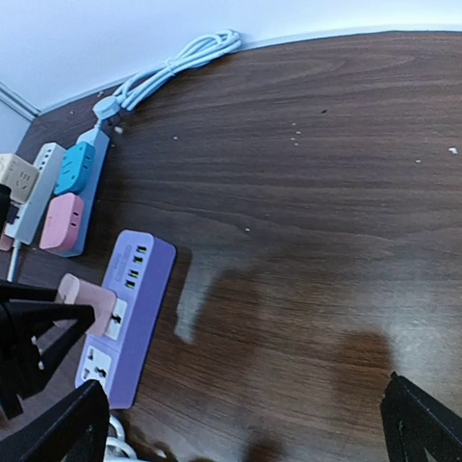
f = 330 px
Should the gripper move up or down in the image if it needs to get away from the plug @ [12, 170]? Return JSON.
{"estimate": "down"}
Can you confirm whether the gripper is to the right of the plug? Return JSON.
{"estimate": true}
I need the power strip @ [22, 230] lined up with the gripper without moving the gripper. Should I move it left or right, as it appears in the image? Return JSON.
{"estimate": "right"}
Is advancing the gripper 0.1 meters too little to take its fingertips up to the power strip? Return JSON.
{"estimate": true}
